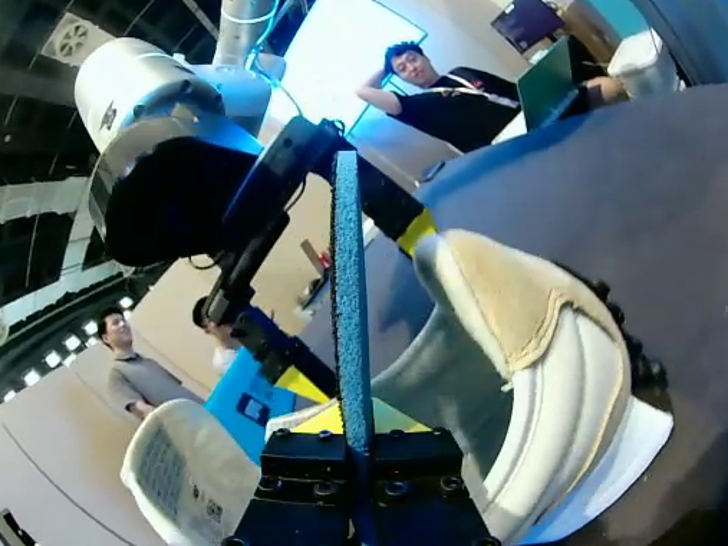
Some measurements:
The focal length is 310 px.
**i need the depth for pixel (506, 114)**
~1.056 meters

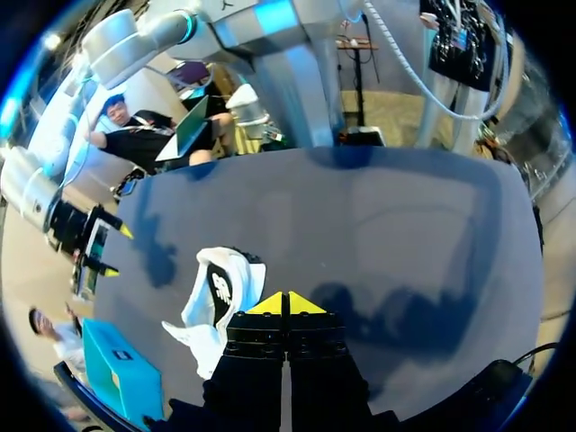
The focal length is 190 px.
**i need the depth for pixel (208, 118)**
~1.143 meters

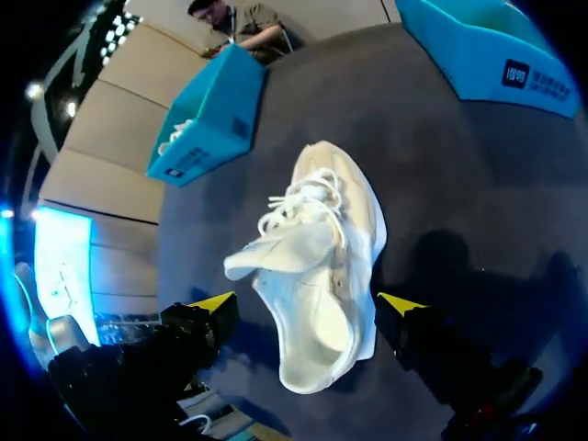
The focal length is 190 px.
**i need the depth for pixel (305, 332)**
~0.192 meters

